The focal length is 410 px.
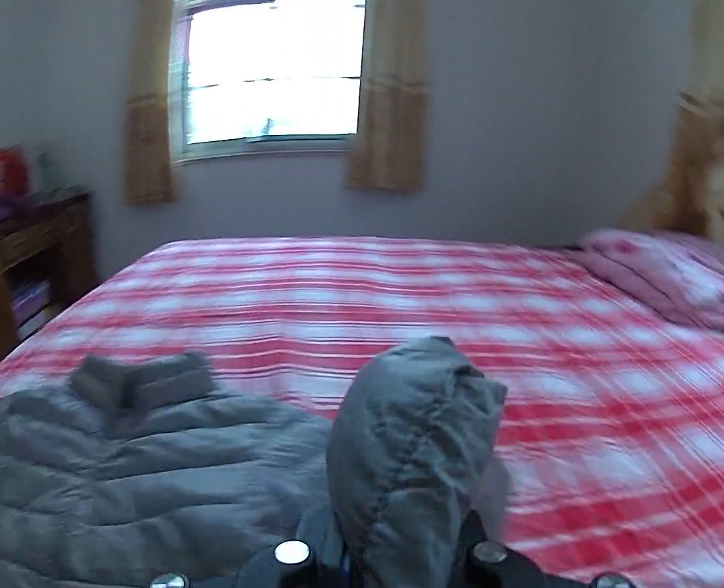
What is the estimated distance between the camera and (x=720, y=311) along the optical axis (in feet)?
2.397

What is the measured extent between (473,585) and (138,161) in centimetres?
229.0

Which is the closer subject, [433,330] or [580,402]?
[580,402]

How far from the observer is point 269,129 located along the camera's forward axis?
2017mm

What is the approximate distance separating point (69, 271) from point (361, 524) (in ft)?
7.579

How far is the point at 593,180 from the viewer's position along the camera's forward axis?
189.2 cm

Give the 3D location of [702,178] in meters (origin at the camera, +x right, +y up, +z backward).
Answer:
(1.170, 0.485, -1.029)

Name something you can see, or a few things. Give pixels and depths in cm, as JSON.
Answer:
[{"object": "sleeve cuff", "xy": [413, 436], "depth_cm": 9.0}]

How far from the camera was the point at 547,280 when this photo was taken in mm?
1001

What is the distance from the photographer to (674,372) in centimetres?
54.8

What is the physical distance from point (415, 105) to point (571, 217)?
41.27 inches

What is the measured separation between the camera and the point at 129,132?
179.2cm

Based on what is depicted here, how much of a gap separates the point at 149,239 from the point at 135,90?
2.797ft

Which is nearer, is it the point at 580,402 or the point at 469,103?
the point at 580,402

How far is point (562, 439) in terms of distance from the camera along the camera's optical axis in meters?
0.399

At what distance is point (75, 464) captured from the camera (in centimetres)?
31.3

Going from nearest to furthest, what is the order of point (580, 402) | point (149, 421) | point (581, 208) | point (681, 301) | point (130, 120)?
point (149, 421)
point (580, 402)
point (681, 301)
point (130, 120)
point (581, 208)

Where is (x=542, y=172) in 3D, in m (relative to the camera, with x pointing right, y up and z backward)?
(0.947, 0.693, -1.984)
